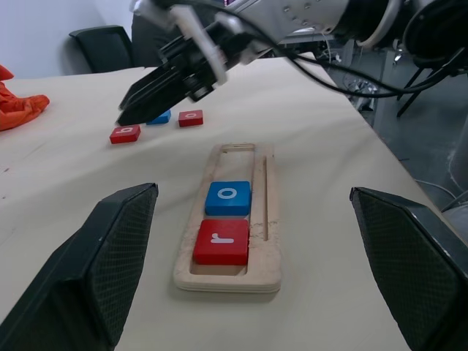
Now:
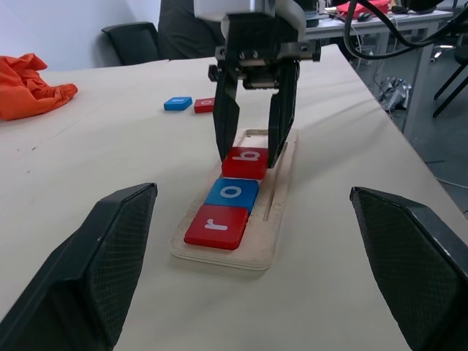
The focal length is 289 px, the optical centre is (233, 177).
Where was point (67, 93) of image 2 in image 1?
[38, 106]
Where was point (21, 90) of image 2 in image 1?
out of view
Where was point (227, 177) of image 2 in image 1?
moved
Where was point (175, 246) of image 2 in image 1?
[179, 273]
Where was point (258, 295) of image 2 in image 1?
[269, 319]
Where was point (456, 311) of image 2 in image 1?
on the gripper
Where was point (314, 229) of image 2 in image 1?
[314, 246]
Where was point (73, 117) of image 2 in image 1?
[47, 131]
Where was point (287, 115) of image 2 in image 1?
moved
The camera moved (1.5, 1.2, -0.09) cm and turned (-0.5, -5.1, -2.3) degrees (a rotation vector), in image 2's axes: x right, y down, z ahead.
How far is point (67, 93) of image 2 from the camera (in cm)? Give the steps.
Same point in image 1: (38, 106)
Lens distortion: small
Without the rotation = (38, 106) rotated by (0.5, 5.1, 2.3) degrees = (76, 100)
Disparity in x = 76 - 67 = 9 px, too small to triangulate
Depth ≈ 47.4 cm
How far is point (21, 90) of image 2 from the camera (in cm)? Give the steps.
Same point in image 1: out of view, so can't triangulate
Depth ≈ 40.1 cm
